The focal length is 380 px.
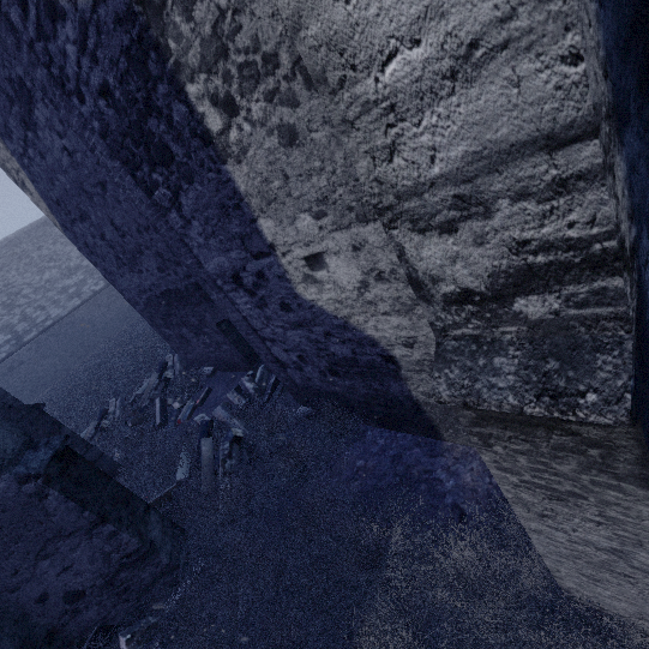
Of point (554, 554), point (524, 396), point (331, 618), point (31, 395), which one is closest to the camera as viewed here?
point (524, 396)

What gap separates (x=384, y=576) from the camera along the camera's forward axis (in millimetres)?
2964

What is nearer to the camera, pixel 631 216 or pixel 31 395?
pixel 631 216

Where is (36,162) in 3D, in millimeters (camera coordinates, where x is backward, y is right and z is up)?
(-7299, -5211, 2907)

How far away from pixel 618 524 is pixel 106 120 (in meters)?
4.81

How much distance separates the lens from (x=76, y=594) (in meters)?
3.94

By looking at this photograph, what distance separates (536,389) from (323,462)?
389 cm

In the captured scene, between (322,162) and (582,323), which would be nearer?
(582,323)

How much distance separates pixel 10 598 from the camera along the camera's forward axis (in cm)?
373

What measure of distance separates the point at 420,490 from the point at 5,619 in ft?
14.1

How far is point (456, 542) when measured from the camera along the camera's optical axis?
2984mm

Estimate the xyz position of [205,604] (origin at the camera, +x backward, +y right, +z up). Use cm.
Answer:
(-363, -116, -274)

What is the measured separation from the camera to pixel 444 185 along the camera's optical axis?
1.06 m

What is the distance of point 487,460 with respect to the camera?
1610 millimetres

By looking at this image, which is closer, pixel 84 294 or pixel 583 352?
pixel 583 352

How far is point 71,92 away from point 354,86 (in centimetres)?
405

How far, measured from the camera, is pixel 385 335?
3.45m

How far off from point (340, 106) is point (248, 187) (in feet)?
7.45

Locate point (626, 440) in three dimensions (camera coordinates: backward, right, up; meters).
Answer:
(-1.08, 0.89, -0.34)

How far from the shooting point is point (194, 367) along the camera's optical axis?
1059 cm

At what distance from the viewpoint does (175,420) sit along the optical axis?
856 centimetres

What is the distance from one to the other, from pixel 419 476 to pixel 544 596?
166cm

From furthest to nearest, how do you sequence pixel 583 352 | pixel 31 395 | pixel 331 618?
pixel 31 395
pixel 331 618
pixel 583 352
